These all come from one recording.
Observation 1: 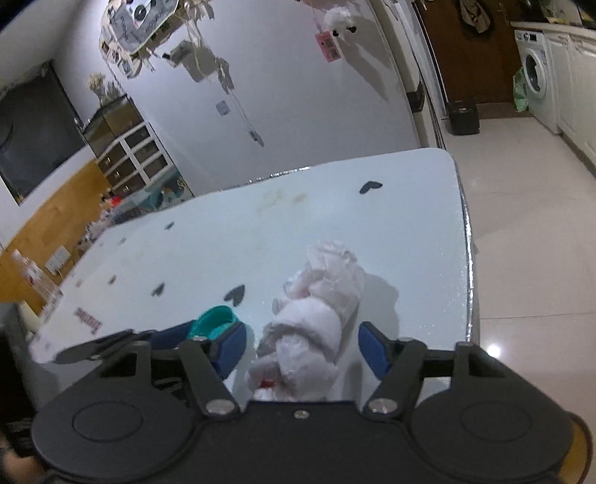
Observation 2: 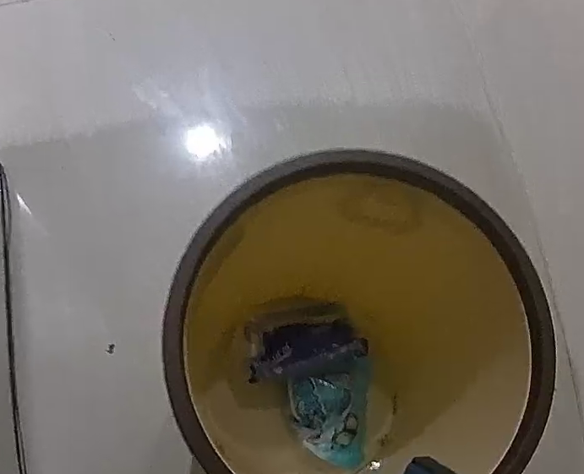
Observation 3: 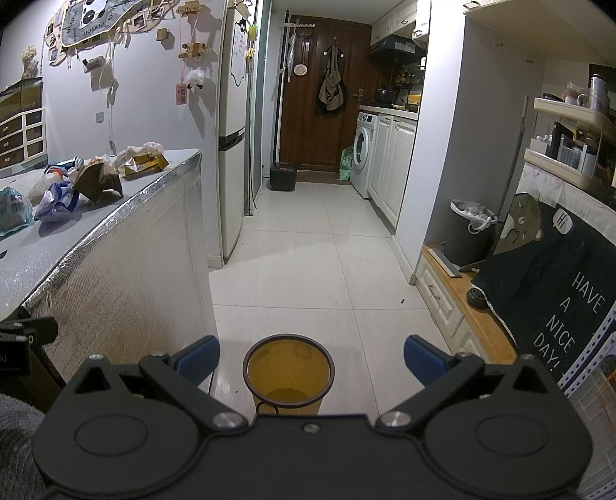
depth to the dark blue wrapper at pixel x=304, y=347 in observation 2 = 22.5 inches
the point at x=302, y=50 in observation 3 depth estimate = 98.7 inches
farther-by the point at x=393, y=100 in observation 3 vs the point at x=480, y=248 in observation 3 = 53.8 inches
